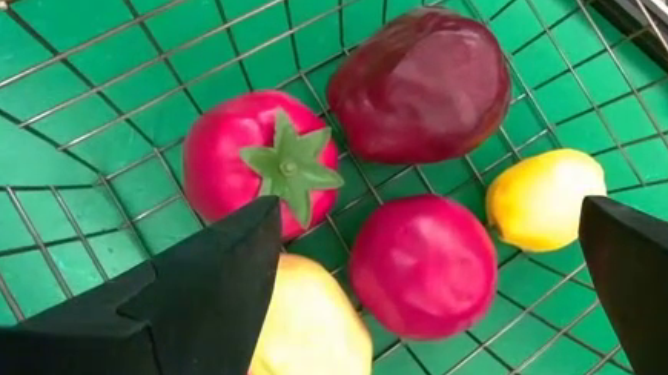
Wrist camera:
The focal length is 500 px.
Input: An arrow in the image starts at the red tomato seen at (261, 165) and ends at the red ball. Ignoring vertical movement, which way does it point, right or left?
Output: right
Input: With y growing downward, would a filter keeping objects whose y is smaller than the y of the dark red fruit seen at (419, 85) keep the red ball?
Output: no
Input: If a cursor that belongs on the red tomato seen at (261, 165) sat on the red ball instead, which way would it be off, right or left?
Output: right
